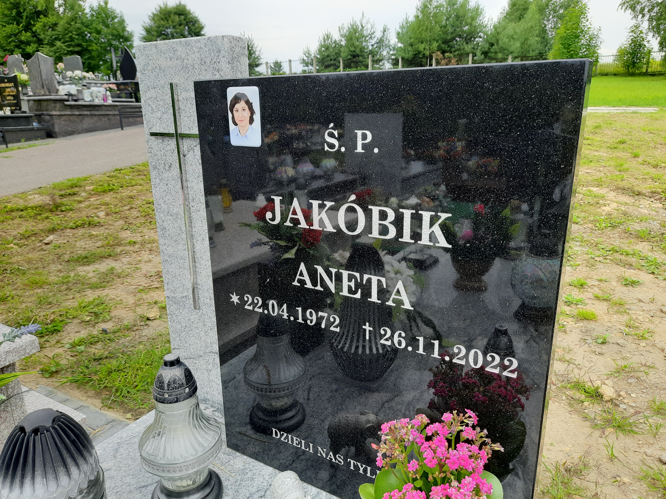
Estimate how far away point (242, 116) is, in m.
0.864
